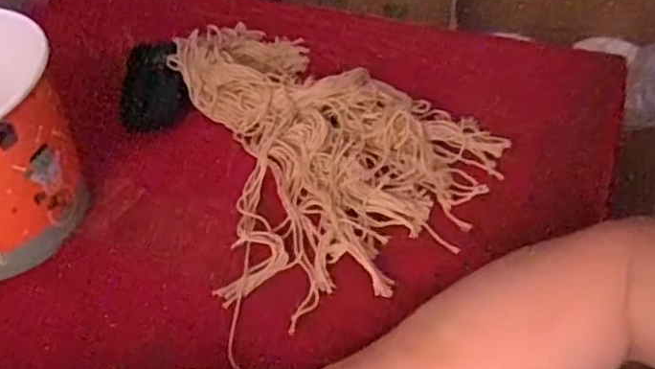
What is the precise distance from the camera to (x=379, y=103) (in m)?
0.55

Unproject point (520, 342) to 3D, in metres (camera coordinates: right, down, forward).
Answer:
(0.104, 0.085, 0.342)

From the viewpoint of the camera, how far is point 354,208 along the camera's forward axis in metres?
0.48

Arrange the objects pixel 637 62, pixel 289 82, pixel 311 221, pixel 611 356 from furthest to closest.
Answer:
pixel 637 62 > pixel 289 82 > pixel 311 221 > pixel 611 356

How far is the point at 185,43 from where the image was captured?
1.970 ft

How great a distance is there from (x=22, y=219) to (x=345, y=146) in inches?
9.55

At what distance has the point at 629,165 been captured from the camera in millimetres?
726

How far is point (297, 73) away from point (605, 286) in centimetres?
36.0

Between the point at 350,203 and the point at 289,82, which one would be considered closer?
the point at 350,203

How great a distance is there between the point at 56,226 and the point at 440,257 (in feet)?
0.92

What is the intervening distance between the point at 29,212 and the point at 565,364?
1.159ft

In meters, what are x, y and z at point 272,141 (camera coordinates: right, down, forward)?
(-0.044, -0.034, 0.509)

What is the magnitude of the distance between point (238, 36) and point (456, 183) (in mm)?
274

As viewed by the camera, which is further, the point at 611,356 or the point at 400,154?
the point at 400,154

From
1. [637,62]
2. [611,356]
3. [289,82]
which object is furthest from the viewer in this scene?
[637,62]

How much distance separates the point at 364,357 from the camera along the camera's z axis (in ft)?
1.14

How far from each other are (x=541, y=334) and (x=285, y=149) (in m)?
0.25

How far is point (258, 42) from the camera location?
0.63 meters

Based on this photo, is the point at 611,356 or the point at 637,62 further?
the point at 637,62

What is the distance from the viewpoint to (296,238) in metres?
0.47

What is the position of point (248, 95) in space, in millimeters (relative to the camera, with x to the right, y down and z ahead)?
(-67, -75, 546)

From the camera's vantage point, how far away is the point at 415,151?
511 millimetres

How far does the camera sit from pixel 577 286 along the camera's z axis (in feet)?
1.13
